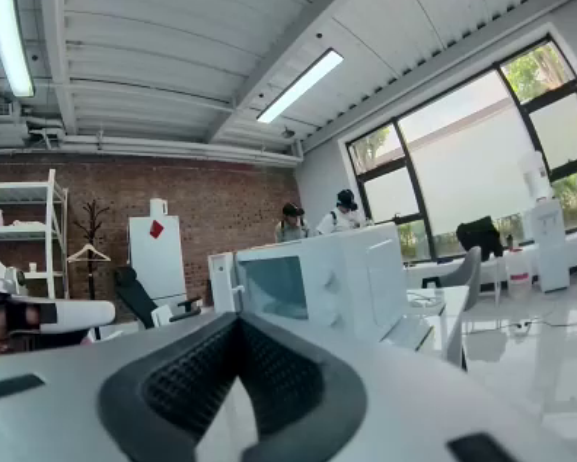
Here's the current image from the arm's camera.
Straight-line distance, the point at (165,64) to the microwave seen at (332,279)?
Around 2.36 m.
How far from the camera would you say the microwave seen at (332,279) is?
Around 0.41 m.
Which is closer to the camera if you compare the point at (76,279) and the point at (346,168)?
The point at (76,279).
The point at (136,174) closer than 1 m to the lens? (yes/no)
No.
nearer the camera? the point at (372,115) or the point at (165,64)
The point at (165,64).
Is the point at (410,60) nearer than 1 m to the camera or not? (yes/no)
No.
